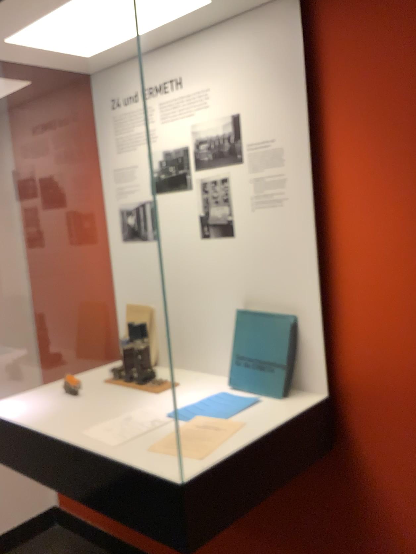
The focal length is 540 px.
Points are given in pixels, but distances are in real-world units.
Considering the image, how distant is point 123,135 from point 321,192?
822 mm

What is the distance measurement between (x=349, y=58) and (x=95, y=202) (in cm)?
117

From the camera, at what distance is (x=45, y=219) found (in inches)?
92.8

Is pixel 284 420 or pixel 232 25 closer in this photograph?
pixel 284 420

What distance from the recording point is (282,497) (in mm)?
1675

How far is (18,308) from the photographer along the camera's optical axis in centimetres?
249

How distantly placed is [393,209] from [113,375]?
3.44 feet

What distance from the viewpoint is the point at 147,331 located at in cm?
195

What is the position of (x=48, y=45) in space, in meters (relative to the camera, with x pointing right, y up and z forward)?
(-0.69, 1.01, 2.32)

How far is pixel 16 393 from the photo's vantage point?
95.2 inches

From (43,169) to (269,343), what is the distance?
1220mm

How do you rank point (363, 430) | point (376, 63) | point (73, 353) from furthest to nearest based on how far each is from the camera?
point (73, 353) > point (363, 430) > point (376, 63)

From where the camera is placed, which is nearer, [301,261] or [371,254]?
[371,254]

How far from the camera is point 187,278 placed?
71.2 inches

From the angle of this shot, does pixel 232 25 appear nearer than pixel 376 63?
No

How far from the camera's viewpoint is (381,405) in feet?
4.62

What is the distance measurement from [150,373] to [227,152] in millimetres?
756

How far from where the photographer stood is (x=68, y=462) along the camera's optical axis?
135 cm

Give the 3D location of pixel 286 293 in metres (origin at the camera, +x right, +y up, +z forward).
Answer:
(0.23, -0.05, 1.54)

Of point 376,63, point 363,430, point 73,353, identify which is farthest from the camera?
point 73,353

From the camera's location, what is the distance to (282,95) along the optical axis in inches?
56.9

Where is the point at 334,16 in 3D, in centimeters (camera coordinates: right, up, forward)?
(32, 66, 134)

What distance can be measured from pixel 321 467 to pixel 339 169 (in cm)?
86
